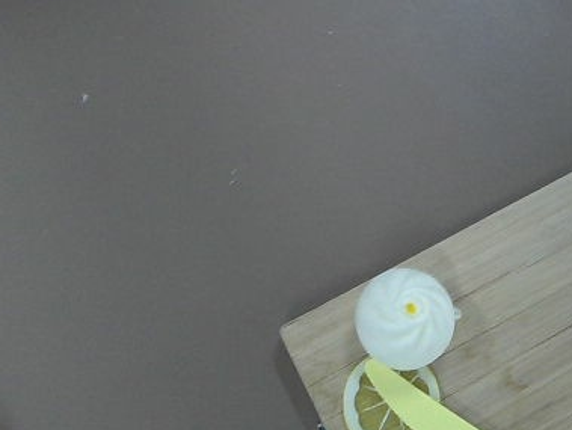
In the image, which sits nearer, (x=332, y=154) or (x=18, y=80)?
(x=332, y=154)

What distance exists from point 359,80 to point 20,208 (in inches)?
9.62

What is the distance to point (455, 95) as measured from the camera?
0.488 meters

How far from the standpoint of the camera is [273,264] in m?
0.459

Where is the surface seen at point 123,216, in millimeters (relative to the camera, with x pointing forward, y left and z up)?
(477, 106, -1)

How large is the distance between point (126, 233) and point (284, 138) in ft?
0.401

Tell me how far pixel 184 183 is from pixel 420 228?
16.1 cm

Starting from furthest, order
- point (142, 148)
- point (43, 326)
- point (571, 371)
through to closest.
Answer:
point (142, 148)
point (43, 326)
point (571, 371)

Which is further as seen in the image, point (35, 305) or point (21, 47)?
point (21, 47)

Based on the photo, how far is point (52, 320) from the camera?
0.459m

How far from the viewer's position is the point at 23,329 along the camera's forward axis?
458 mm

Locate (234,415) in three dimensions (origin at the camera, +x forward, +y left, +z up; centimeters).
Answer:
(43.1, 3.0, -12.0)

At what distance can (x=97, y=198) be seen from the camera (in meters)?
0.482

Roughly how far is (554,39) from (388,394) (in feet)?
0.936

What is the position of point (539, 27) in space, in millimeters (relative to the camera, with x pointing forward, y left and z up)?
(500, -187, 139)

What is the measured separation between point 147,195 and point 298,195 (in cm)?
10.0

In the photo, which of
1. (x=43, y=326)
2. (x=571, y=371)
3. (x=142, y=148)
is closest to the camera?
(x=571, y=371)

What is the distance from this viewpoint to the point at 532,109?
1.575 feet

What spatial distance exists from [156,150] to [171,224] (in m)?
0.055

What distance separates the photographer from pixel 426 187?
1.535ft

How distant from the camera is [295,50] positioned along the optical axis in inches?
19.96

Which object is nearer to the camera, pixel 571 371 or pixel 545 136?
pixel 571 371

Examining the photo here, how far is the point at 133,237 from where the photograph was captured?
47.2 centimetres
